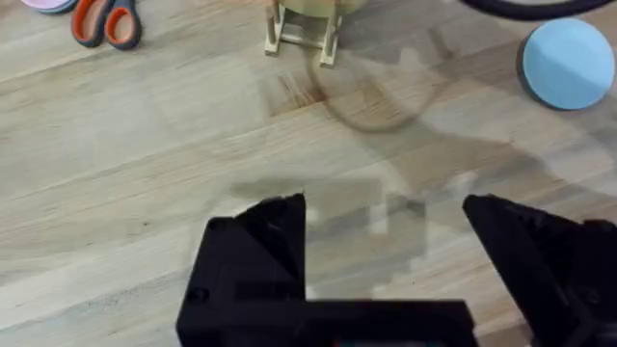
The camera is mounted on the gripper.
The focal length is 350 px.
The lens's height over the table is 41.7 centimeters.
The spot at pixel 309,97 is 0.0 centimeters above the table.
